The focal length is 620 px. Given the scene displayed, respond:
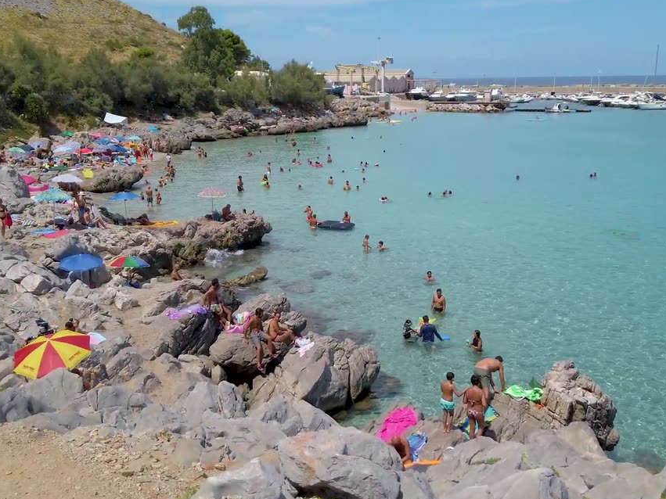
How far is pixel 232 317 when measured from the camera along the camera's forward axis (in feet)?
55.5

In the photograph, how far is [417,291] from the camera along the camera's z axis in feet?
71.4

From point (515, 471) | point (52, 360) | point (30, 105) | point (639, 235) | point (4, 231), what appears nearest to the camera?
point (515, 471)

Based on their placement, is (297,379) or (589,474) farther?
(297,379)

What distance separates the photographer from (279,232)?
2941cm

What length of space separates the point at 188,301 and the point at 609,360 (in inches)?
455

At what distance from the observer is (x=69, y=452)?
8331 millimetres

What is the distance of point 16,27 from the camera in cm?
7599

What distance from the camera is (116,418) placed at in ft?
32.2

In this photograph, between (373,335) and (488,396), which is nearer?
(488,396)

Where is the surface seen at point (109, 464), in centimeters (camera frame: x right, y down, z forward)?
(-293, 281, 808)

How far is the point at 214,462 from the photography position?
848cm

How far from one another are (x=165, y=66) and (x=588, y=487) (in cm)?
7071

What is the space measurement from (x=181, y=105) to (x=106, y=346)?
61.3 m

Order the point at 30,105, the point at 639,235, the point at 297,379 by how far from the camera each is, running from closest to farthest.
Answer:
1. the point at 297,379
2. the point at 639,235
3. the point at 30,105

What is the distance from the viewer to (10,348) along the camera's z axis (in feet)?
41.4

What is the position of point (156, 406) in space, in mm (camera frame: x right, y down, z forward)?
(-3088, 2739, 10778)

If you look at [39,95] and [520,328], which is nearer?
[520,328]

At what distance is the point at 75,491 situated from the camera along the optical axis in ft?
24.4

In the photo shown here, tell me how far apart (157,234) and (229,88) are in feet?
186

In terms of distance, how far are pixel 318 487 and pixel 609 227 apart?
91.1 ft

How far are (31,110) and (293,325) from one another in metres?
44.5

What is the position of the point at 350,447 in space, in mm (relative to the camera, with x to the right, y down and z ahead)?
(234, 2703, 8422)
